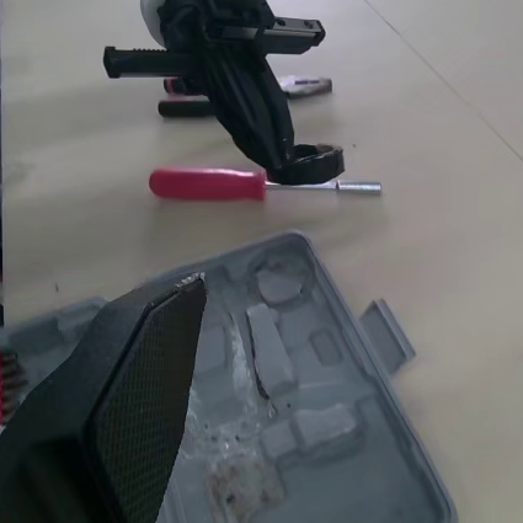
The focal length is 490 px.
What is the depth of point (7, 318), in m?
0.308
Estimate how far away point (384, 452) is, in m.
0.246
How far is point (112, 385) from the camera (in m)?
0.061
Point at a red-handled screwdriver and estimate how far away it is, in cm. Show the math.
Location: (169, 181)
Edges: (149, 181), (379, 193)
Size in pixels = sqrt((379 - 149)^2 + (193 - 181)^2) = 230 px
Physical size ≈ 17.0 cm
Distance = focal length * physical size / size in pixels = 490 * 17.0 / 230 = 36.2 cm
